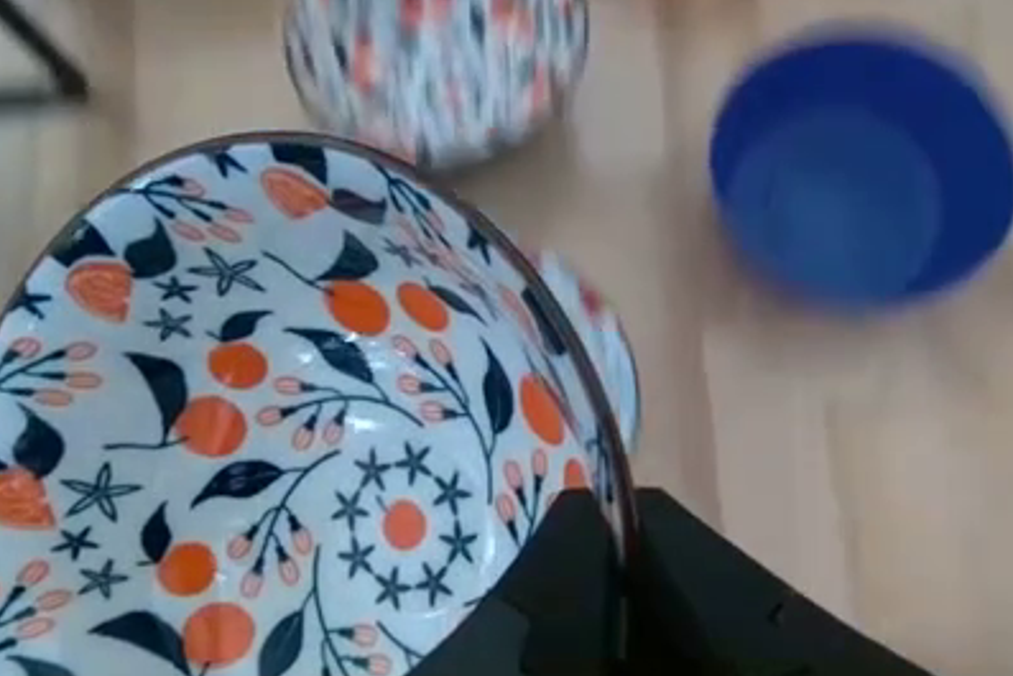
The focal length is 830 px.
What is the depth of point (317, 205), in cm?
12.8
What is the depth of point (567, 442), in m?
0.133
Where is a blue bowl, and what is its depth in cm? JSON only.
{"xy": [863, 169], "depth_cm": 37.4}
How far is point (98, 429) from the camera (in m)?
0.146
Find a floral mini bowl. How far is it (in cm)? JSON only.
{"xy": [292, 406], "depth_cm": 15.2}
